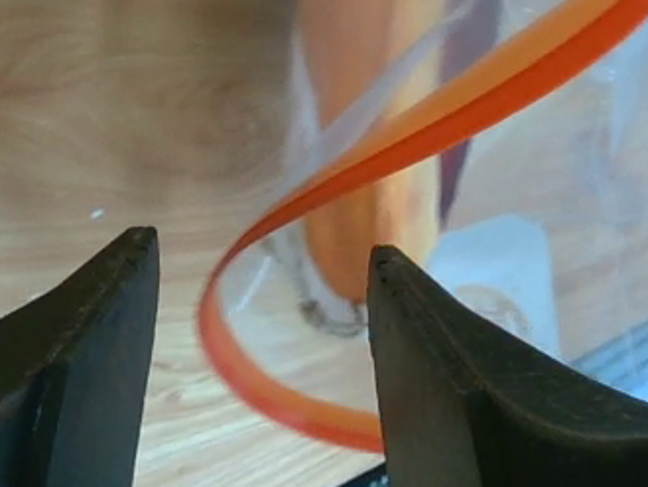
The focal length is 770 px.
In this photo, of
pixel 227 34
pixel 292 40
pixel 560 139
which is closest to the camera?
pixel 227 34

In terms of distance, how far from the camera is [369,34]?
18.8 cm

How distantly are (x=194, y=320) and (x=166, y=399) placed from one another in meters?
0.027

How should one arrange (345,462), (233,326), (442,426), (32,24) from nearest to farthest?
1. (442,426)
2. (32,24)
3. (233,326)
4. (345,462)

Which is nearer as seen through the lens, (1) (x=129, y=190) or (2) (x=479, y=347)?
(2) (x=479, y=347)

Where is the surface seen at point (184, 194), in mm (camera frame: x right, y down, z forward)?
(-40, -14, 220)

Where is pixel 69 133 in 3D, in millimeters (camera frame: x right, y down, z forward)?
(-62, -27, 183)

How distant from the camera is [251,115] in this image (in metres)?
0.229

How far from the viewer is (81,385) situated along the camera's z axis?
92 mm

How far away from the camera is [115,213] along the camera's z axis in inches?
7.98

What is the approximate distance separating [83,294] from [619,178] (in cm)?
46.7

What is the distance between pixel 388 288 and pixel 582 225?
0.395 meters

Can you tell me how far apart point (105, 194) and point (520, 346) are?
131 millimetres

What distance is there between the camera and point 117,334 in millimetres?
112

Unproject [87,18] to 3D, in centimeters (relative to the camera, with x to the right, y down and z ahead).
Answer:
(-5.6, -5.3, 17.5)

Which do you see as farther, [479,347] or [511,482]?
[479,347]

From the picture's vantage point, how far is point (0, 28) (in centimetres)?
15.9

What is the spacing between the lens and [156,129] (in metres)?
0.203

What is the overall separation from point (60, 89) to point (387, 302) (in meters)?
0.099

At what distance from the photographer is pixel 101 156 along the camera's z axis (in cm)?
19.2

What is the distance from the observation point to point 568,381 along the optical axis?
0.087m

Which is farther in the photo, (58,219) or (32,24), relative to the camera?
(58,219)

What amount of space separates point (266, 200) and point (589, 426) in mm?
187
